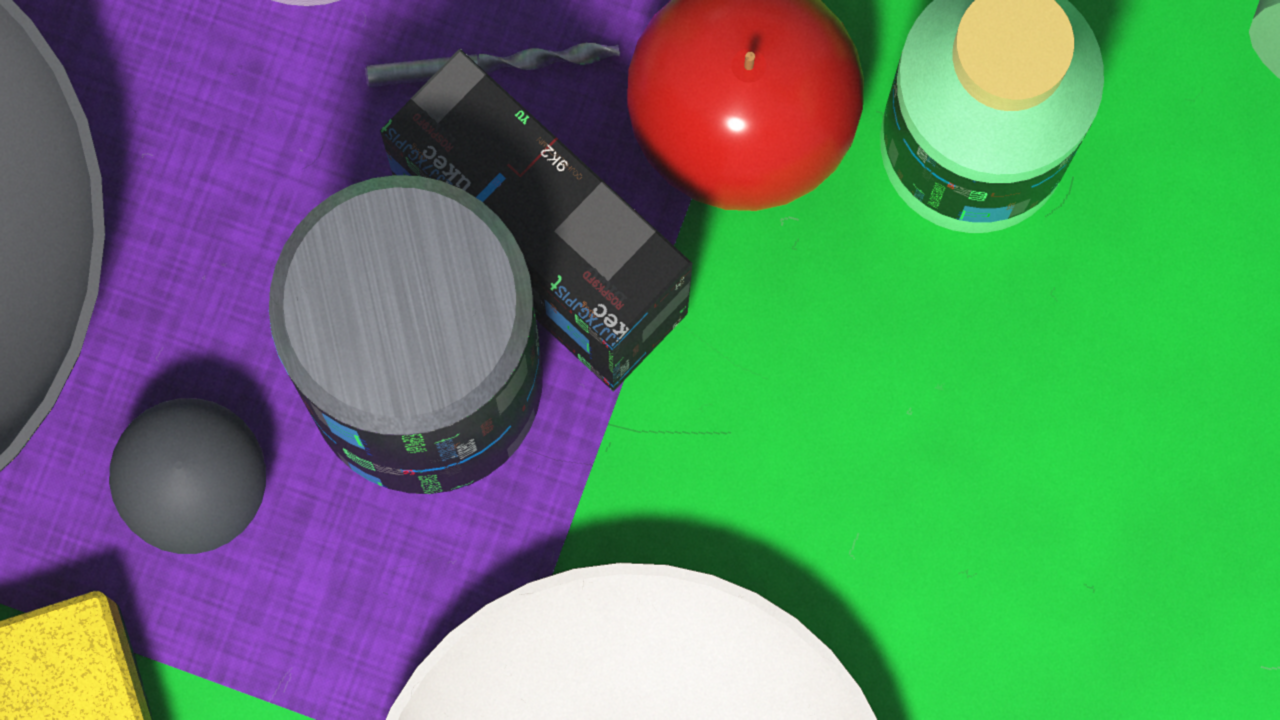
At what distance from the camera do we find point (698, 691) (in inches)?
40.14

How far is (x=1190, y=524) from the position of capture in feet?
3.399

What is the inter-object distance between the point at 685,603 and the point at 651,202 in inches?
4.67

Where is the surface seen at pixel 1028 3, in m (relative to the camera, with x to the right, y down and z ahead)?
(0.099, -0.091, 0.946)

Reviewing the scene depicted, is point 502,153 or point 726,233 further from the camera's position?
point 726,233

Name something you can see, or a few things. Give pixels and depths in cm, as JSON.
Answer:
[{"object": "ball", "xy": [187, 476], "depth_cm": 99.2}]

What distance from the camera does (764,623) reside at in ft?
3.291

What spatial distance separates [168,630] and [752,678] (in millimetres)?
163

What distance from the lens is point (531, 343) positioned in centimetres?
94.0

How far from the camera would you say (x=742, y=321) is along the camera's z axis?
3.428ft

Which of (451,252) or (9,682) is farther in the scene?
(9,682)

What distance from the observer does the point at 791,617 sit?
3.279 feet

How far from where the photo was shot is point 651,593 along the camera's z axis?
1.007 m

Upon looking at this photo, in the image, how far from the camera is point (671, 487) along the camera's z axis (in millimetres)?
1037

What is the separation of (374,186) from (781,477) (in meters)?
0.172

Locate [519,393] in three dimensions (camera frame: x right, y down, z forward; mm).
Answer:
(-31, 9, 959)

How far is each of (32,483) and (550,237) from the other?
0.174m
